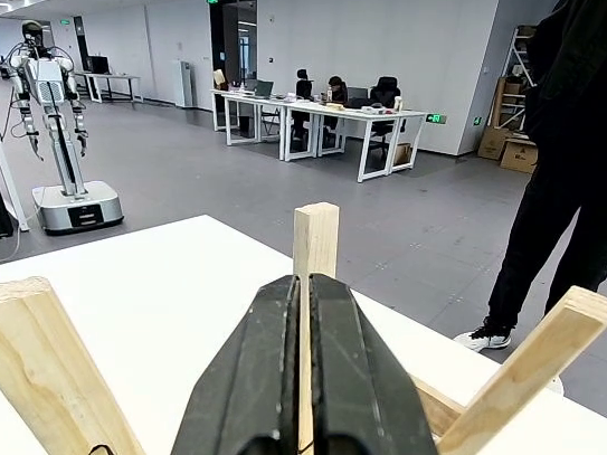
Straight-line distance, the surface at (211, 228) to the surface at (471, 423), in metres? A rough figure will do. 0.67m
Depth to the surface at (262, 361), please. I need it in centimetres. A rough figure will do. 6cm
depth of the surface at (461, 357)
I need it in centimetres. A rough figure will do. 44cm
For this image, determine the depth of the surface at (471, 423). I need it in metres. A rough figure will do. 0.19m
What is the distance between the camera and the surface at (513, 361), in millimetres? 168mm
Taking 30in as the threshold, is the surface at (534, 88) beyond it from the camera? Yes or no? Yes
